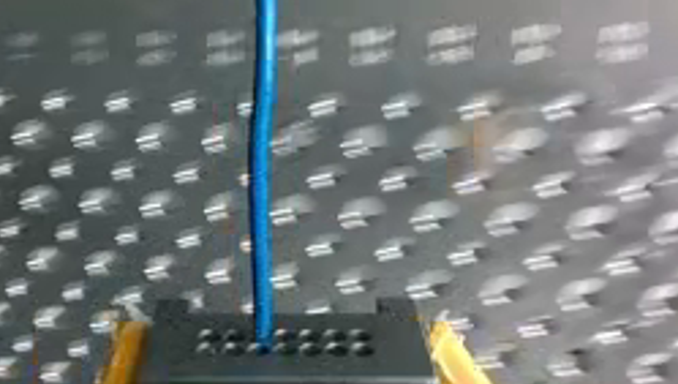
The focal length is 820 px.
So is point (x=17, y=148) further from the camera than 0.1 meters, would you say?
yes
